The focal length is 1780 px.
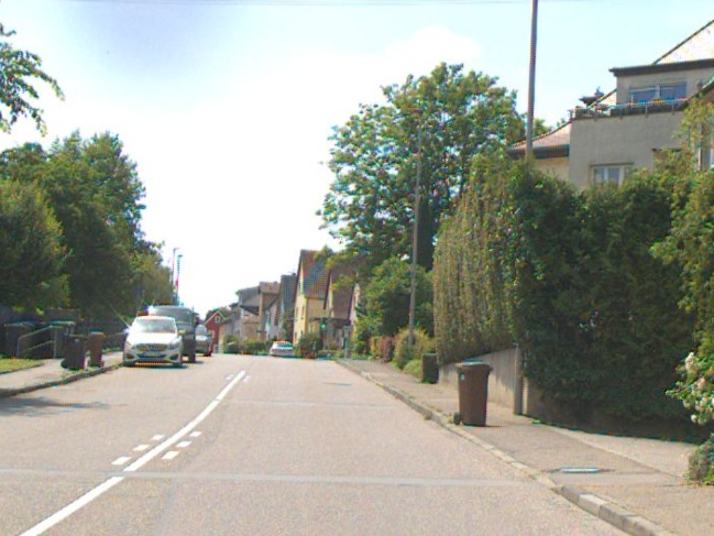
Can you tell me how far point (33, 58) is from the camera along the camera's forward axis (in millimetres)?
35173

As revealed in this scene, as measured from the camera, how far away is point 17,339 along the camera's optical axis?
54761mm

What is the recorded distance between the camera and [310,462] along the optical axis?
66.9ft

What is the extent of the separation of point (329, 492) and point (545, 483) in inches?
102

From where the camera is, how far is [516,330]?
1182 inches

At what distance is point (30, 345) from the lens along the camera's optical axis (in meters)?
56.4

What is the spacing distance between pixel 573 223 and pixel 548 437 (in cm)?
538

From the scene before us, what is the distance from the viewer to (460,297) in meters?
38.0

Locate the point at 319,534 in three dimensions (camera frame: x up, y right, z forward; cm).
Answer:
(-193, -28, 1350)

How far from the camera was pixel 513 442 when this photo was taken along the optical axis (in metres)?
24.0

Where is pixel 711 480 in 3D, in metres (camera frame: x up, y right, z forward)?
(-1.96, 3.45, 17.05)

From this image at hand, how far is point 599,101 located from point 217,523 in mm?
56041

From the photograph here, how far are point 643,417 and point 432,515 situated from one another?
14.9 meters

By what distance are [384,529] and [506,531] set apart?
96cm

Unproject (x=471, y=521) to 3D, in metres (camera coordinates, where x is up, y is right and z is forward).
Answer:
(-2.00, 0.95, 14.64)

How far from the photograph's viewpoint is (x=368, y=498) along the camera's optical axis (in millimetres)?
16482

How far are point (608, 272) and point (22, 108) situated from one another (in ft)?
42.3

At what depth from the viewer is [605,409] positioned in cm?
2938
